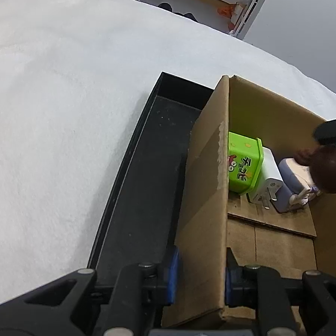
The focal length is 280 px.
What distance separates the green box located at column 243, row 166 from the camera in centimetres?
23.1 centimeters.
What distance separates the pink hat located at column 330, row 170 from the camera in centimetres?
14.9 centimeters.
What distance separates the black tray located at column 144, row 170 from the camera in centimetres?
26.2 centimeters.
